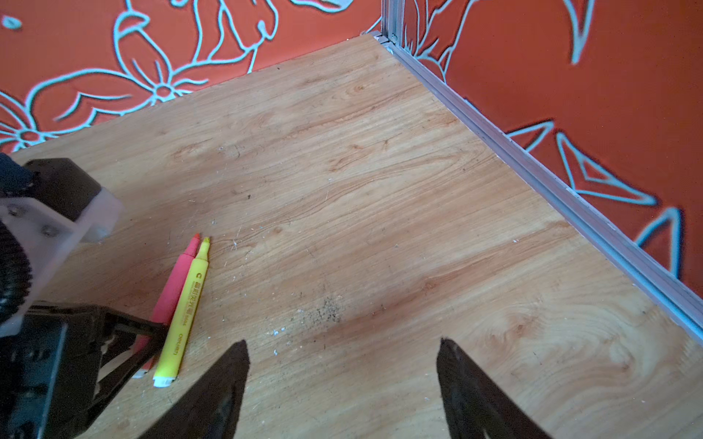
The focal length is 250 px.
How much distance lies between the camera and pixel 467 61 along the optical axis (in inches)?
15.07

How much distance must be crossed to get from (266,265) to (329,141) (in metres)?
0.174

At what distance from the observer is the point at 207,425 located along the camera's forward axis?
0.068m

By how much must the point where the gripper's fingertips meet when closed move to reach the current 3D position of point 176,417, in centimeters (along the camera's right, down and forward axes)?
(-4.0, -0.3, -3.3)

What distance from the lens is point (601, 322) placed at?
0.613 ft

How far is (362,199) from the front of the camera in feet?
0.898

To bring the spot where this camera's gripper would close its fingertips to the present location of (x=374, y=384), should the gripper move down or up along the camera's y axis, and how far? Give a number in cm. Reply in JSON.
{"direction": "down", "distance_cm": 7.0}

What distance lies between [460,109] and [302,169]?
0.949ft

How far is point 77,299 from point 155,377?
0.144m

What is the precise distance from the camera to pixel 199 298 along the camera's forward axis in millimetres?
236

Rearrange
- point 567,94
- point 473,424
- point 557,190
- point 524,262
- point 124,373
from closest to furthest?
point 473,424 < point 124,373 < point 524,262 < point 567,94 < point 557,190

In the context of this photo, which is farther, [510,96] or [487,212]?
[510,96]

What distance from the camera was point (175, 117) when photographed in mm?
405

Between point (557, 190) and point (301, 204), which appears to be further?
point (557, 190)

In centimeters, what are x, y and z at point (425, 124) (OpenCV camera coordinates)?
(10.9, -10.9, 32.5)

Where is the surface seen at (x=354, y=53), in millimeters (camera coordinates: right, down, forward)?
(20, -270, 446)

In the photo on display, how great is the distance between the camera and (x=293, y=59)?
0.461m

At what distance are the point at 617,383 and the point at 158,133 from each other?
0.572m

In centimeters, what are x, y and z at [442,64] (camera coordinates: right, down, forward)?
(17.5, -24.6, 43.7)

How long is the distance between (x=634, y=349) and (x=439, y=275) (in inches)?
5.34

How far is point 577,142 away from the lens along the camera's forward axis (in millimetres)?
281

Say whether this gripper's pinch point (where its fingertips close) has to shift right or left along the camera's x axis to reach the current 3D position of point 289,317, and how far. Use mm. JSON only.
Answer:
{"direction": "left", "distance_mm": 47}

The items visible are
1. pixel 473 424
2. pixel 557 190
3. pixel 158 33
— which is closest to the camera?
pixel 473 424

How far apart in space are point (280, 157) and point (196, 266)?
15.8 centimetres

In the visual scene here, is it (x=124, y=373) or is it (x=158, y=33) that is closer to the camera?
(x=124, y=373)

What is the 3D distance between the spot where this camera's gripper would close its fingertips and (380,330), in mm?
119

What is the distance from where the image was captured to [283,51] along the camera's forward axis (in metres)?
0.484
